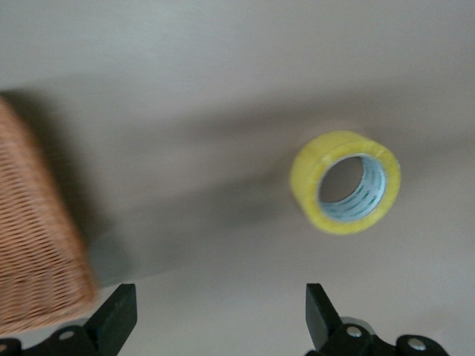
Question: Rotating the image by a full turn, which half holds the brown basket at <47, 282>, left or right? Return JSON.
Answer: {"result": "left"}

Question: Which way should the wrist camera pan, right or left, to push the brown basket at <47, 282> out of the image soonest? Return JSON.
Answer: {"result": "right"}

